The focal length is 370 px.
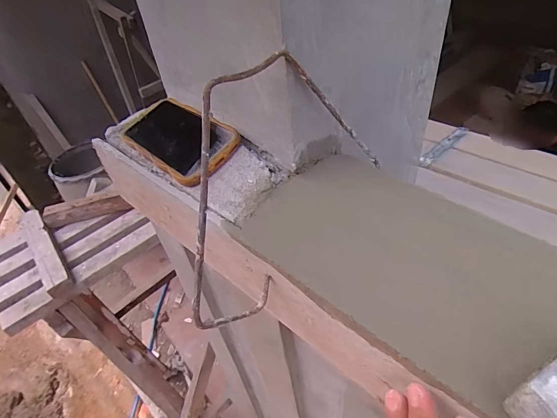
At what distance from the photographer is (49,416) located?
1965 mm

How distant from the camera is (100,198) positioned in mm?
1017

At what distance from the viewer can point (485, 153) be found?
90.8 cm

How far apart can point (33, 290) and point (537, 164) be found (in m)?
1.246

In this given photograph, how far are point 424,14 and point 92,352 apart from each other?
7.872 feet

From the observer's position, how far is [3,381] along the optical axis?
207.5 cm

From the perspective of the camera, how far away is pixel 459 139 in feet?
3.125

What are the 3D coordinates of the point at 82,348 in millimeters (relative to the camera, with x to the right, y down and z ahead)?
(-1138, 808, 2125)

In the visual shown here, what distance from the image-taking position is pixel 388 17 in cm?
35.1

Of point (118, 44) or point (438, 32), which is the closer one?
point (438, 32)

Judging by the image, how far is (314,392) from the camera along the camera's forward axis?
0.517 m

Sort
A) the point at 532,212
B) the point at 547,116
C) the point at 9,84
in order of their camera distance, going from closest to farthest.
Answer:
1. the point at 532,212
2. the point at 547,116
3. the point at 9,84

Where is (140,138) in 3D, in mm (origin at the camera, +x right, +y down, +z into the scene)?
(-162, -83, 428)

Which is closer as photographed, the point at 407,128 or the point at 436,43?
the point at 436,43

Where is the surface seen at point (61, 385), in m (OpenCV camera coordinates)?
(-1.226, 0.999, 2.068)

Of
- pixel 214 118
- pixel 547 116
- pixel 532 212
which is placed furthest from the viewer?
pixel 547 116

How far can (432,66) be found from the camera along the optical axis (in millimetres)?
450

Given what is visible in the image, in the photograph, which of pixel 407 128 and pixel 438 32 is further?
pixel 407 128

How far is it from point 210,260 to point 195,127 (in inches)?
6.02

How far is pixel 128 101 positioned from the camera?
2403 millimetres

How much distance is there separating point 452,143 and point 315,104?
0.736 meters

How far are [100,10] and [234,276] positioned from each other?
2.533m

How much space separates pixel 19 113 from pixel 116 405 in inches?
72.69
